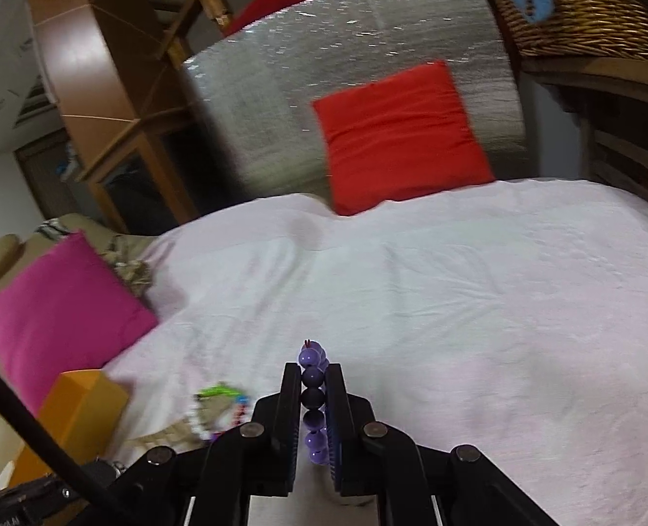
### If I'm looking through this camera, how far away is the red cushion at pixel (x=396, y=135) (cm)?
About 67.1 cm.

### nearer the camera? the point at (x=484, y=174) or the pink cushion at pixel (x=64, y=305)
The closer one is the pink cushion at pixel (x=64, y=305).

### Say which is nearer to the lens: the point at (x=349, y=337) or the point at (x=382, y=264).
That would be the point at (x=349, y=337).

### Camera distance of the point at (x=75, y=308) (cm)?
Roughly 44.9 cm.

